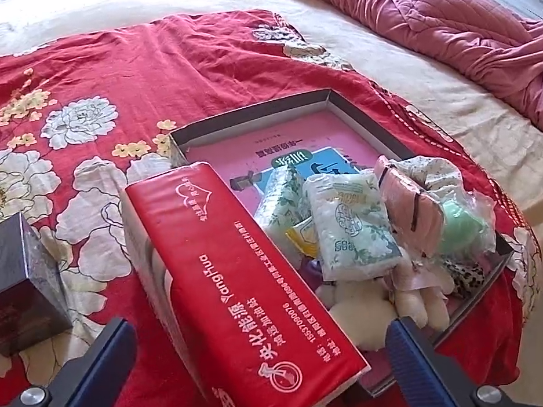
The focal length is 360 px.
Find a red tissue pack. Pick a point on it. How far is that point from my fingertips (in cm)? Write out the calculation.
Where the fingertips would meet: pixel (263, 317), depth ≈ 13.1 cm
Red tissue pack: pixel (244, 307), depth ≈ 18.2 cm
Ahead = object depth − fingertip depth = 18.2 − 13.1 = 5.1 cm
Right of the fingertips ≈ -1.0 cm
Down from the fingertips ≈ 0.8 cm
Straight-line distance = √(ahead² + right² + down²) = √(5.1² + (-1.0)² + 0.8²) = 5.3 cm
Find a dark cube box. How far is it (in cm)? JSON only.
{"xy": [7, 283], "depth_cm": 19.1}
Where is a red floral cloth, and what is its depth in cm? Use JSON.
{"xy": [36, 98], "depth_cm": 42.3}
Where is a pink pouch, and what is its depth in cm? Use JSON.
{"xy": [407, 202], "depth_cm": 24.6}
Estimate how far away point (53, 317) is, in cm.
22.9
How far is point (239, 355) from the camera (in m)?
0.164
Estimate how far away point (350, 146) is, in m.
0.408
